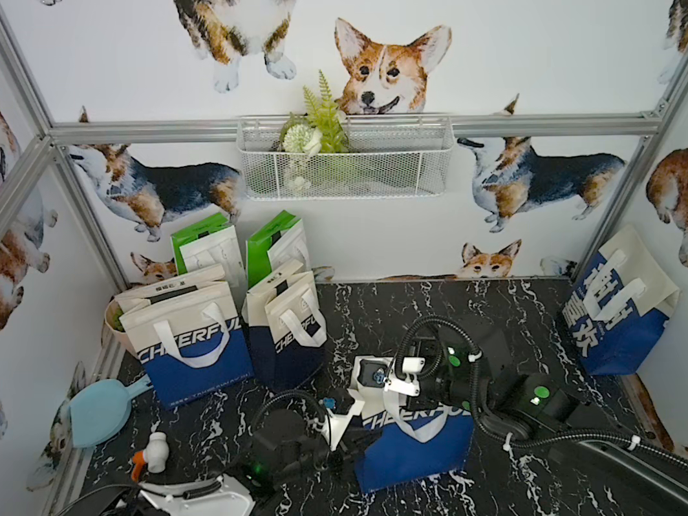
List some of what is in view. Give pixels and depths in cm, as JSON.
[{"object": "blue white bag", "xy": [613, 297], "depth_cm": 96.5}, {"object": "green white takeout bag", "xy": [210, 244], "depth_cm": 96.6}, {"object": "blue white bag", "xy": [186, 332], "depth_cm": 90.4}, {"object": "dark blue white bag", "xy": [287, 338], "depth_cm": 90.1}, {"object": "artificial fern with flower", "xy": [302, 142], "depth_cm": 84.3}]
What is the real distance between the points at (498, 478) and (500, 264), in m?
0.576
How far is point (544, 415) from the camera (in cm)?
51.2
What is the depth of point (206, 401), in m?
1.022
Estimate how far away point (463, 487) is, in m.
0.902
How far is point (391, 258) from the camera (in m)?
1.233
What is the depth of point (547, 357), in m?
1.094
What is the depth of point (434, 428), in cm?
81.3
